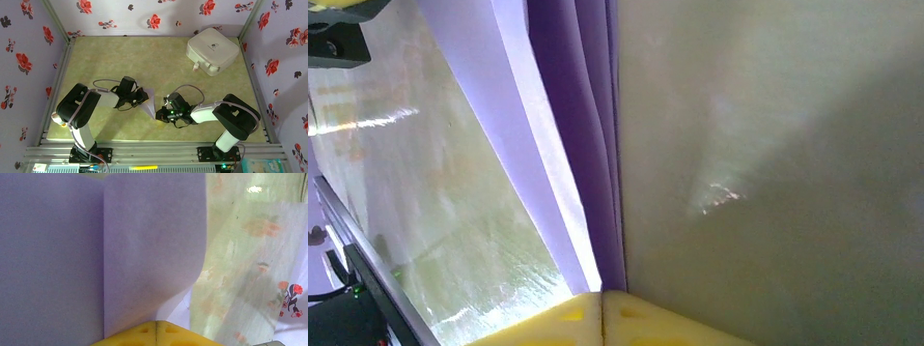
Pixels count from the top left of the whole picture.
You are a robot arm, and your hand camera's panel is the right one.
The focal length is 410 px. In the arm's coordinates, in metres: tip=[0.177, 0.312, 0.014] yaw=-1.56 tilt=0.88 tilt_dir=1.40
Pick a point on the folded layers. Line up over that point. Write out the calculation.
Folded layers: at (572, 100)
Where the gripper would land: (616, 303)
Error right in the picture: about -0.009 m
Error up in the picture: about 0.047 m
Picture right, in the arm's axes = (cos(yaw), sin(yaw)) = (cos(-1.56), sin(-1.56)) = (0.011, -1.000)
Picture up, in the arm's axes = (-sin(yaw), cos(yaw)) = (1.000, 0.011)
Move = error right * picture right + error up * picture up = -0.009 * (0.011, -1.000) + 0.047 * (1.000, 0.011) = (0.047, 0.010) m
Goal = tip + move = (0.177, 0.312) + (0.047, 0.010) = (0.224, 0.322) m
Length of the move = sqrt(0.047^2 + 0.010^2) = 0.048 m
Lined up before moving (within 0.02 m)? 0.048 >= 0.02, so no
